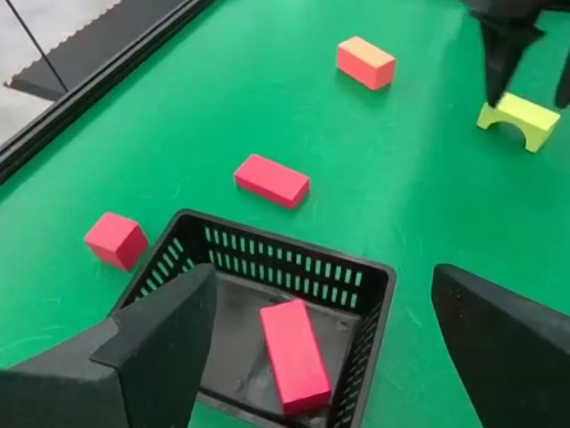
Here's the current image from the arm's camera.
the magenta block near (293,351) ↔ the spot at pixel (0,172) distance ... 340 mm
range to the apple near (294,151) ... no apple visible
